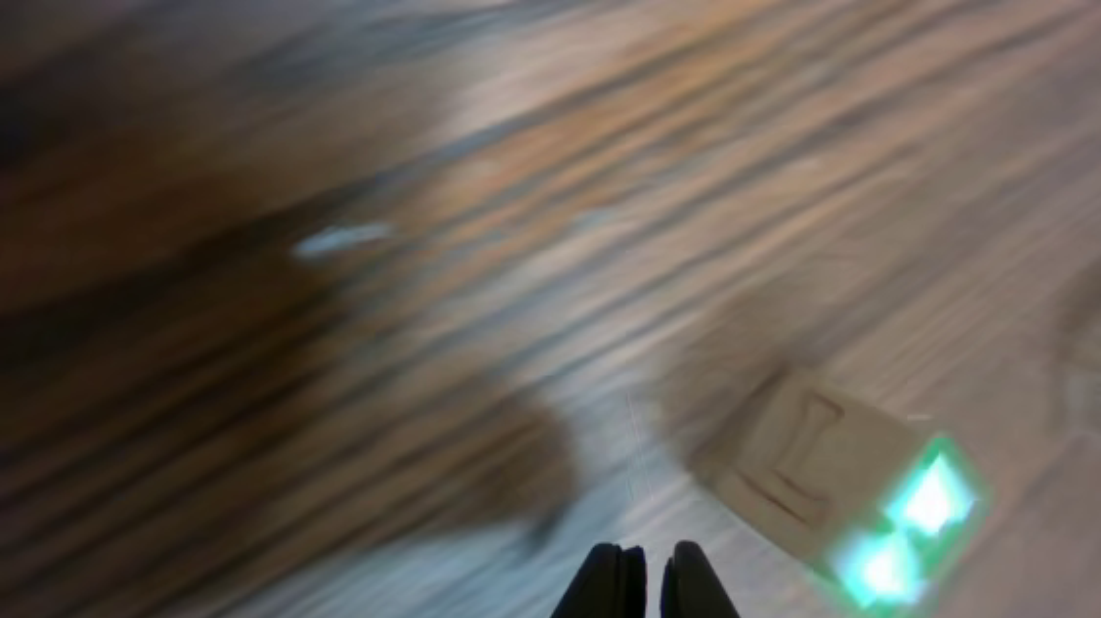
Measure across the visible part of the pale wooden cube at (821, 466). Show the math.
Real size ~ 3.0 cm
Edge pixels: (744, 404), (872, 507)
Size in pixels = sqrt((872 - 744)**2 + (507 - 404)**2) = 164 px
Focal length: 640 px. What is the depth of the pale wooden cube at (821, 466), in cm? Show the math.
Depth = focal length * real size / size in pixels = 640 * 3.0 / 164 = 11.7 cm
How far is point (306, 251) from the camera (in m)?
0.074
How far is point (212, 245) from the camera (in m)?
0.069
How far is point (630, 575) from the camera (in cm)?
8.6
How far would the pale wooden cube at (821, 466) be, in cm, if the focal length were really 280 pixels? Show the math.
Depth = focal length * real size / size in pixels = 280 * 3.0 / 164 = 5.1 cm
